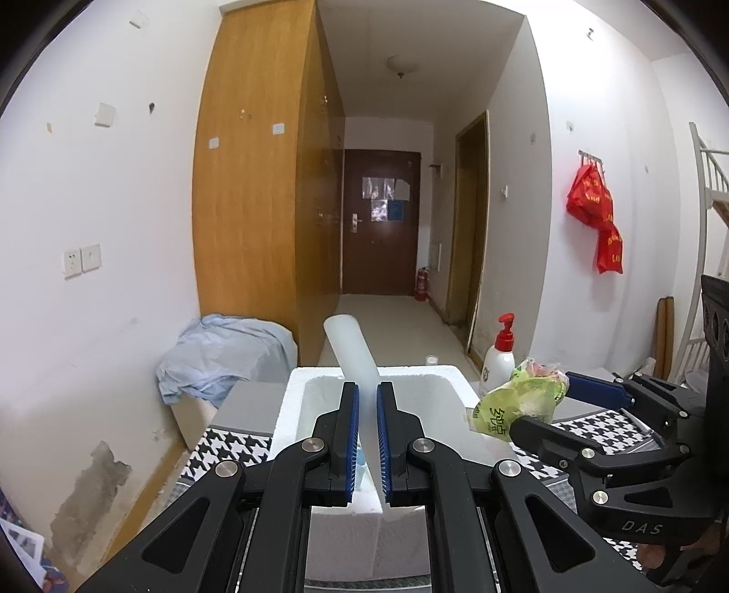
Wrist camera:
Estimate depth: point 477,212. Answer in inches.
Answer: Depth: 92.3 inches.
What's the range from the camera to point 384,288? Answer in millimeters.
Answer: Looks like 3960 millimeters.
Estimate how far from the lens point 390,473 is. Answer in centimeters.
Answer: It's about 7.2 centimeters away.
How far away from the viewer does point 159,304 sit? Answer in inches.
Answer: Point 159,304 sits about 40.2 inches away.
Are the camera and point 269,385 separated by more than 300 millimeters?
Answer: yes
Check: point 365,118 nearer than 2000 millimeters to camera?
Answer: no
